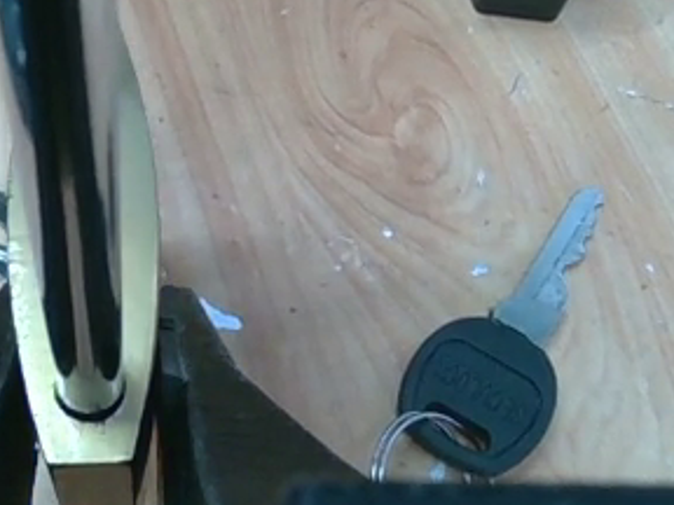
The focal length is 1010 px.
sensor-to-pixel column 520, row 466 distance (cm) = 17
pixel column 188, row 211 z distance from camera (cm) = 18
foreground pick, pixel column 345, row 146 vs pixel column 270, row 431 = pixel column 270, row 431
